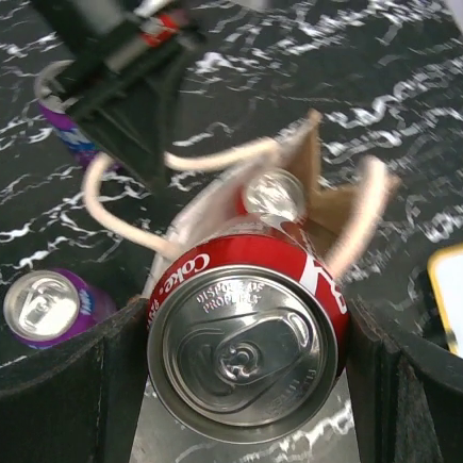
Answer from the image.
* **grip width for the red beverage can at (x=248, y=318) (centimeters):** 6.1
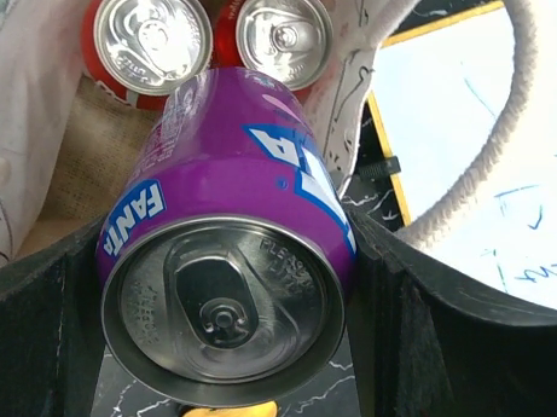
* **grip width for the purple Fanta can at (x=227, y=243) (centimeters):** 5.6
